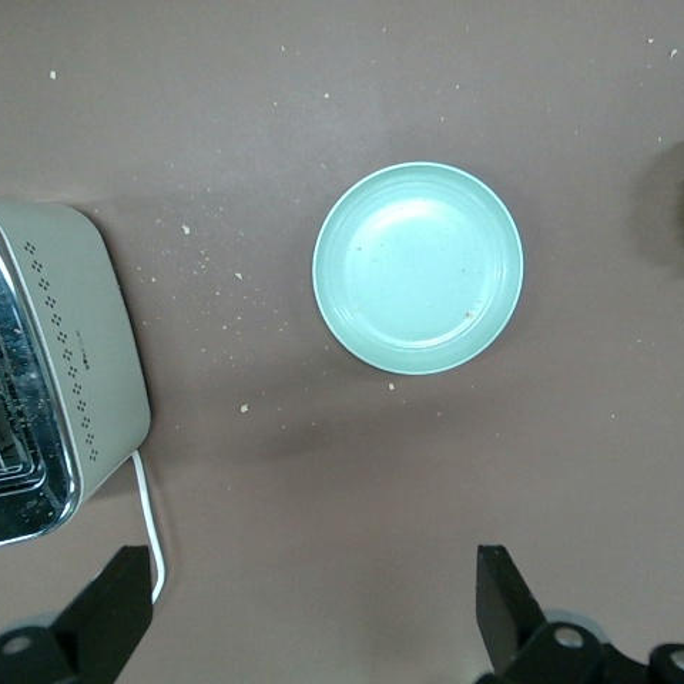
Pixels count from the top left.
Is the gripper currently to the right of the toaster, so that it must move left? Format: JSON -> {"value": true}
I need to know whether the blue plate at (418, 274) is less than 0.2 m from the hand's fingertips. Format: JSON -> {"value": false}
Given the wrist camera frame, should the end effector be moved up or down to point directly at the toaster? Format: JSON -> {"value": "up"}
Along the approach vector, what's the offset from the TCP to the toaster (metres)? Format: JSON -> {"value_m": 0.204}
